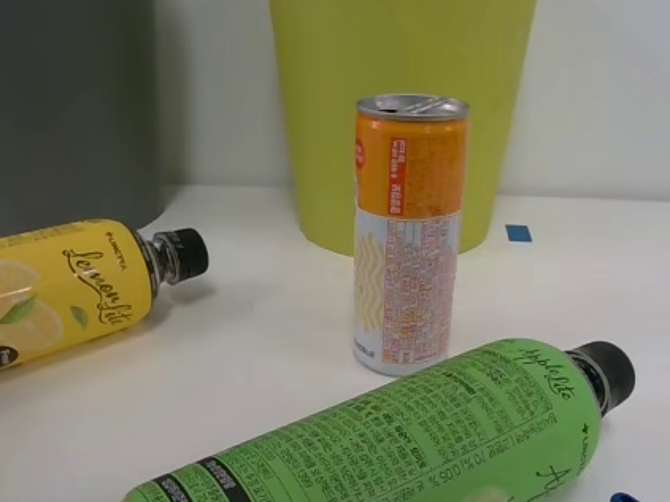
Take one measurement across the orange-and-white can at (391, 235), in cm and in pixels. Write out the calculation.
Real size ≈ 5.0 cm
Edge pixels: (354, 235), (459, 236)
Size in the image = √((459 - 354)² + (236 - 235)²) = 105 px
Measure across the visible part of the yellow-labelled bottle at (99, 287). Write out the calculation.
Real size ≈ 6.3 cm
Edge pixels: (86, 221), (109, 335)
Size in the image = √((109 - 86)² + (335 - 221)²) = 116 px
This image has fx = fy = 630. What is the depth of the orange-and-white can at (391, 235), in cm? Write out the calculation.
Distance = focal length · real size / size in the image = 630 · 5.0 / 105 = 30.0 cm
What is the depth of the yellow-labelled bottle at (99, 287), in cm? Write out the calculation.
Distance = focal length · real size / size in the image = 630 · 6.3 / 116 = 34.2 cm
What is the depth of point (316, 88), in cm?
40.5
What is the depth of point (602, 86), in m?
0.556
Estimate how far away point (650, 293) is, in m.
0.426
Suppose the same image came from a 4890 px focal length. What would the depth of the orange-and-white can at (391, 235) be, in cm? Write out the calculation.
Distance = focal length · real size / size in the image = 4890 · 5.0 / 105 = 232.9 cm
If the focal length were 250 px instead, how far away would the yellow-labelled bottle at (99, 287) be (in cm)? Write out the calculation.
Distance = focal length · real size / size in the image = 250 · 6.3 / 116 = 13.6 cm
